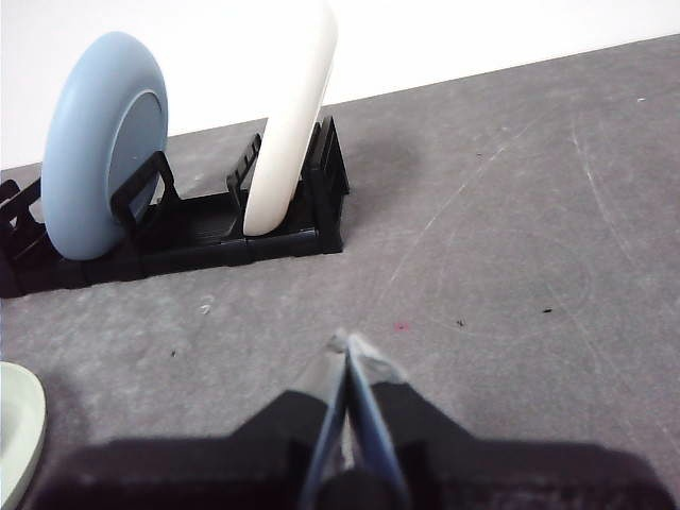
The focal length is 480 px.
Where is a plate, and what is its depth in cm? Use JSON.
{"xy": [109, 121], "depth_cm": 36.0}
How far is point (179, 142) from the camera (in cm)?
74.8
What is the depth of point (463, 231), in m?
0.39
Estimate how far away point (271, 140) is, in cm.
33.4
